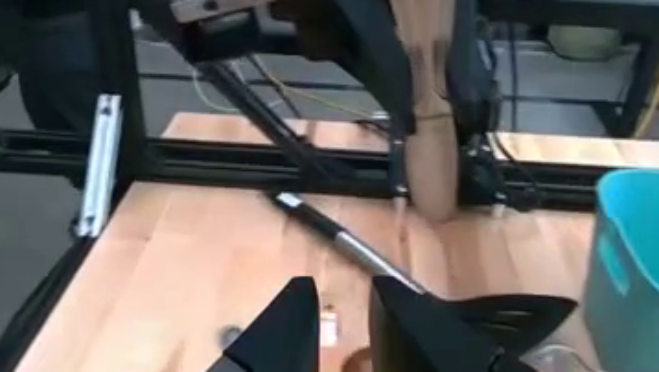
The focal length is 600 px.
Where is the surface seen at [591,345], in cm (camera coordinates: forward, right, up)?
(50.4, 21.7, -13.2)

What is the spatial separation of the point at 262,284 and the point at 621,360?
297mm

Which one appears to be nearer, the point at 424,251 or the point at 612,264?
the point at 612,264

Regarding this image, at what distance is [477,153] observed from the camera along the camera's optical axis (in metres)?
0.692

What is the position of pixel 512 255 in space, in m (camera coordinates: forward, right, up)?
(0.607, 0.182, -0.069)

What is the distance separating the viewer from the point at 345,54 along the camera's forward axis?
221mm

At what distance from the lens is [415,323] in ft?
0.276

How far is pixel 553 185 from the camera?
2.313ft

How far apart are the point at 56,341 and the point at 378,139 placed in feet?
1.557

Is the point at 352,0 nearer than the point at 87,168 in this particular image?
Yes

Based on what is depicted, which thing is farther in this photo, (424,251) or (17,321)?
(424,251)

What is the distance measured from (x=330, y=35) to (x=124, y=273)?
1.336ft

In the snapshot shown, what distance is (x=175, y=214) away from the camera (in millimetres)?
638

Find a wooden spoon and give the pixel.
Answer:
(416, 32)

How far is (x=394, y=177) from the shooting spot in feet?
2.235

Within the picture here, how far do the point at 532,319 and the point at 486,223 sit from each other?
17.1cm

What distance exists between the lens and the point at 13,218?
2.042 meters

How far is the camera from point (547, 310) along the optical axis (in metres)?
0.495
